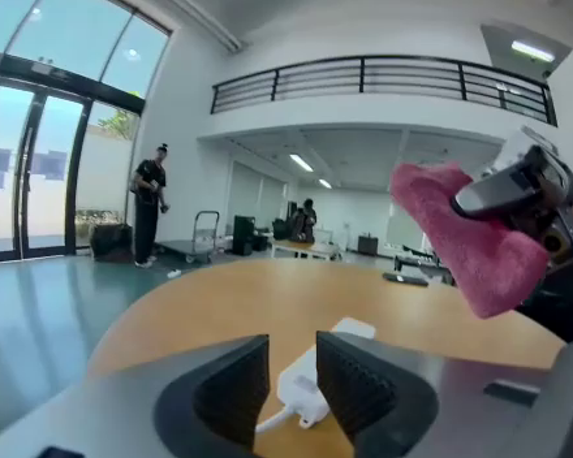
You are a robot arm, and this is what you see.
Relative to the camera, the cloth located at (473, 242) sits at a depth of 0.10 meters.
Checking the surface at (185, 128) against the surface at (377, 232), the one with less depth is the surface at (185, 128).
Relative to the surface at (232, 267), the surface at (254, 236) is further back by 4.58 meters.
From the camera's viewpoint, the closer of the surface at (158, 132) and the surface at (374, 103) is the surface at (374, 103).
